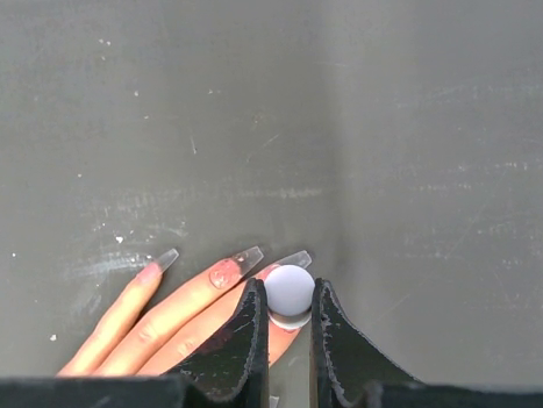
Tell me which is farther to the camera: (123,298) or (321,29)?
(123,298)

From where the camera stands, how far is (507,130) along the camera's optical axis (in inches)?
6.45

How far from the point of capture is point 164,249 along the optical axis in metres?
0.201

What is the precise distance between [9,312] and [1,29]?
12.8 centimetres

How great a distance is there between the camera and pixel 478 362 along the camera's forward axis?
0.571ft

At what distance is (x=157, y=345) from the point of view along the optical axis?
188 mm

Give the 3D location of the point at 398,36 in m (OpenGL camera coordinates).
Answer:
(0.048, 0.063, -0.170)

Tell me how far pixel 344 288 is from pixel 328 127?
6.5cm

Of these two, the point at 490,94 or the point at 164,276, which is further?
the point at 164,276

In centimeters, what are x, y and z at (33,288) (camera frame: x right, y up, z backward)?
(-11.1, -4.0, -21.9)

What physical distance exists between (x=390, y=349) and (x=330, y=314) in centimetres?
8.8

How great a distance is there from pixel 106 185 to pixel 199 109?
54 mm

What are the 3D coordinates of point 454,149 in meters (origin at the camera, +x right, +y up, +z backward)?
(0.069, 0.021, -0.169)

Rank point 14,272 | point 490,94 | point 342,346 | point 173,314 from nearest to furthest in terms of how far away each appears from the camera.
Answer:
point 342,346 → point 490,94 → point 173,314 → point 14,272

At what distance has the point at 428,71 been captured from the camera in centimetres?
16.9

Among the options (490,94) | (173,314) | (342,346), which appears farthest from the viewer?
(173,314)

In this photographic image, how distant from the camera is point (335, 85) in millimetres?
177

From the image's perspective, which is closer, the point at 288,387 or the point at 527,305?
the point at 527,305

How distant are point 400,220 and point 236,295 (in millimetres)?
72

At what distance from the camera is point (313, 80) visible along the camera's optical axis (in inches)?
7.05

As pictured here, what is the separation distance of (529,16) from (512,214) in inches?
2.82

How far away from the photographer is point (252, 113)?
0.186m

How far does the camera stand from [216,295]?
186 millimetres
